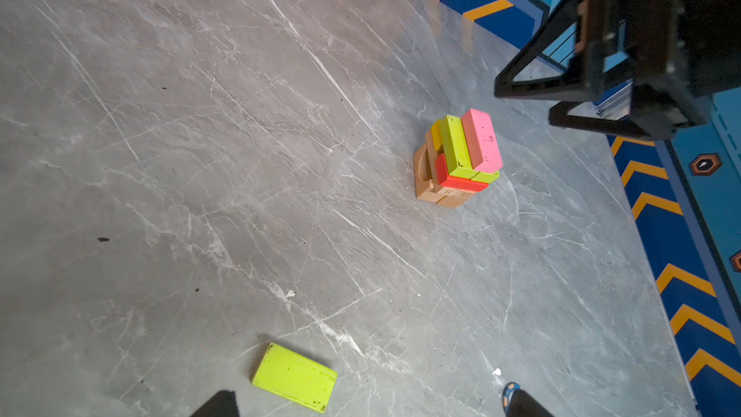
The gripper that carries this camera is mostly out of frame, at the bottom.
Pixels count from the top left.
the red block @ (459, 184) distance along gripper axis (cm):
24
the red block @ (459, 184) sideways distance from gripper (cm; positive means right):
10
